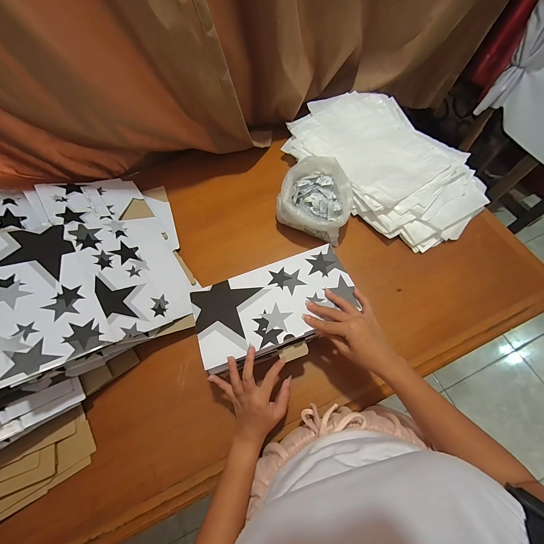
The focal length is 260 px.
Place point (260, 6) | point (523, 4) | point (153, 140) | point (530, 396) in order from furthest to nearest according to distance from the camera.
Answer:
point (530, 396), point (523, 4), point (153, 140), point (260, 6)

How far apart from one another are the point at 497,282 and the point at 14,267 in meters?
0.909

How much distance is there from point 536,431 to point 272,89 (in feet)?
4.987

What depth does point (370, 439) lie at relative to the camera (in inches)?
12.46

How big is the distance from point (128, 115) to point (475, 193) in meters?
0.799

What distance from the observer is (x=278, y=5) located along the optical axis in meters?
0.481

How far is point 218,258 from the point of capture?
63.0cm

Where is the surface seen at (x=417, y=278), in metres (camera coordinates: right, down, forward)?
(0.318, 0.015, 0.559)

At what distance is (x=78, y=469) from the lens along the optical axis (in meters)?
0.448

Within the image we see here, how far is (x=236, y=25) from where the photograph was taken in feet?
1.819

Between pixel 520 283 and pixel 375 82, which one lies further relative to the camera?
pixel 375 82

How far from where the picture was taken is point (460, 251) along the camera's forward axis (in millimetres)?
574

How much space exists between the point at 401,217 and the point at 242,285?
392mm

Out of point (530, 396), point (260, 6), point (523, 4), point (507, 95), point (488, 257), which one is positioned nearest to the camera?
point (260, 6)

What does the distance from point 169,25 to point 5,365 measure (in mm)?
564

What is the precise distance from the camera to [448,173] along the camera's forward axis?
59.5 cm

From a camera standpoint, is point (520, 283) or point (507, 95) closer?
point (520, 283)

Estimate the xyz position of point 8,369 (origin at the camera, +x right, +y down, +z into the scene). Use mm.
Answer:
(-365, 135, 356)

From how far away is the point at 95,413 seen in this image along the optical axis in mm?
485

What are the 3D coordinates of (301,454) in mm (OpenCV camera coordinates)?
(38, 231, 326)

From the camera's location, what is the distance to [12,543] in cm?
41.9

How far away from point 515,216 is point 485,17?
94.2 centimetres

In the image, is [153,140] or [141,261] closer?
[141,261]
